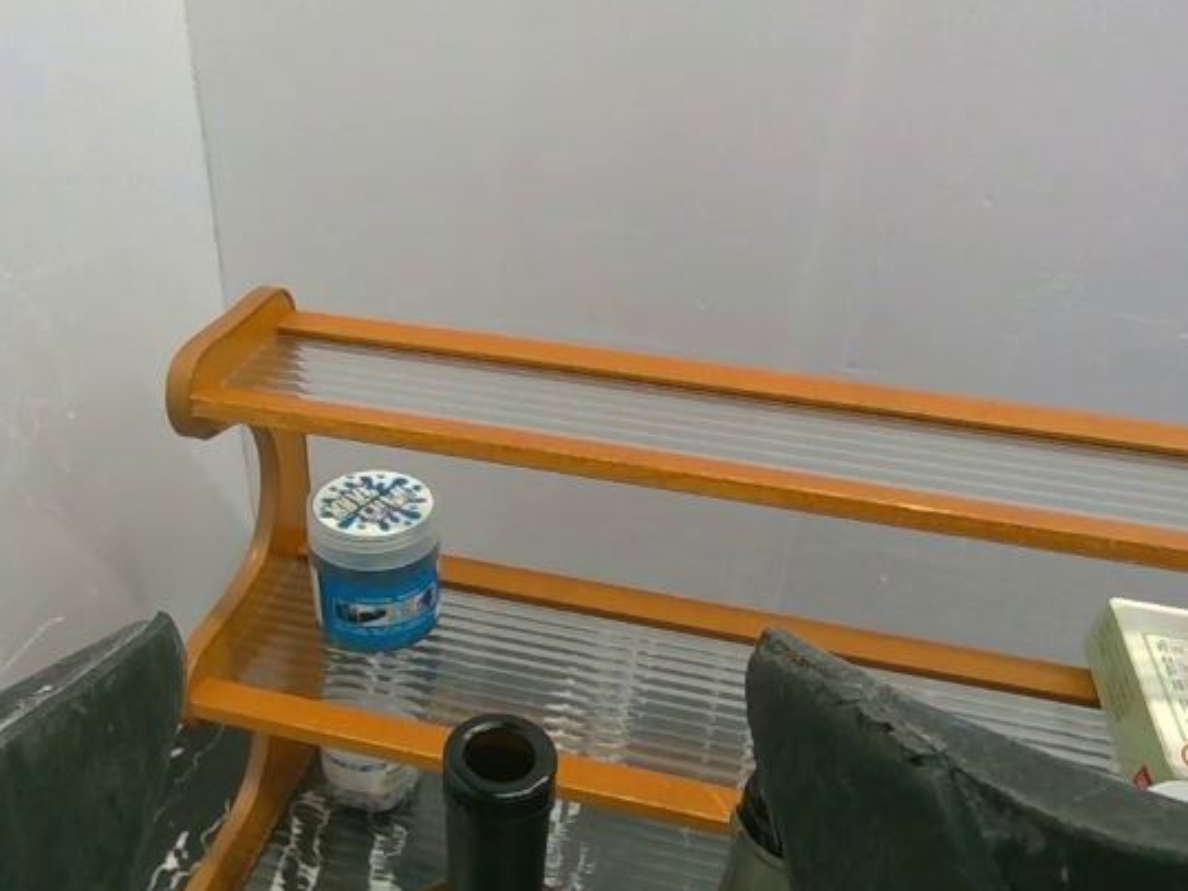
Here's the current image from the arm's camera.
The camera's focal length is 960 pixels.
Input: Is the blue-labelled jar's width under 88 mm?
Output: yes
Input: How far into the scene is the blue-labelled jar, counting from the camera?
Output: roughly 456 mm
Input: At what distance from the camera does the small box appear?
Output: roughly 401 mm
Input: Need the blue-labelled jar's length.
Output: roughly 88 mm
